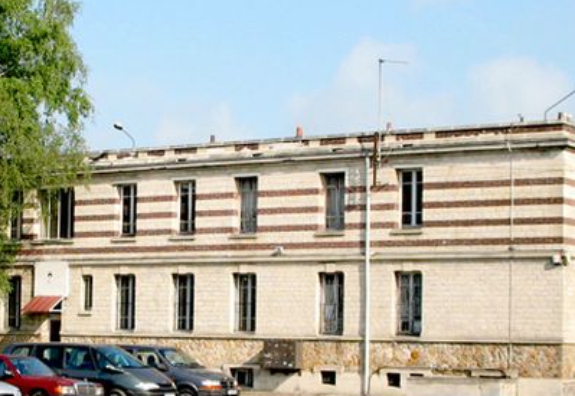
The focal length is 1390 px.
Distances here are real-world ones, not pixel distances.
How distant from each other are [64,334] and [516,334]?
17968mm

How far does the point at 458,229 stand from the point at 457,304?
2327 mm

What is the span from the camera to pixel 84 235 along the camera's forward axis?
170 ft

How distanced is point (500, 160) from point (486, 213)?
1706mm

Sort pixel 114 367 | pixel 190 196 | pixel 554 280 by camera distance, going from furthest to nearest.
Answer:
pixel 190 196 > pixel 554 280 > pixel 114 367

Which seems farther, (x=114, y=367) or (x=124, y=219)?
(x=124, y=219)

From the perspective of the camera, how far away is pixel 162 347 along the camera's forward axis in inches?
1505

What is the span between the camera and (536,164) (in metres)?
42.5

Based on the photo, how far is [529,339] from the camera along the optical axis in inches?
1665

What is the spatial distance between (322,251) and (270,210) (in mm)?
2480

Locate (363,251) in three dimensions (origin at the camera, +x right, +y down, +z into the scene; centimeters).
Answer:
(248, 173, 4544)

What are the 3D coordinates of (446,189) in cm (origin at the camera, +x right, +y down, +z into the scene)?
(498, -28, 4408)

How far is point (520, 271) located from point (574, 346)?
8.94ft

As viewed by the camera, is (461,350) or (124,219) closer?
(461,350)

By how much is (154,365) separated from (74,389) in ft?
16.7

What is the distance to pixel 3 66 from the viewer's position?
49239mm

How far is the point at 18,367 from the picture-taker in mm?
32661

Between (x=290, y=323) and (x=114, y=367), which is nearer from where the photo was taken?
(x=114, y=367)

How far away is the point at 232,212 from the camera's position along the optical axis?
48497 mm

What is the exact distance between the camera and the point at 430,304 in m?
44.1

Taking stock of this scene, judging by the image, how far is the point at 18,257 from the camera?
53.0m

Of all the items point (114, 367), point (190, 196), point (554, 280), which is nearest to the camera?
point (114, 367)

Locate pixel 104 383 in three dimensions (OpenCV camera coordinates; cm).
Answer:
(-445, 452, 3385)
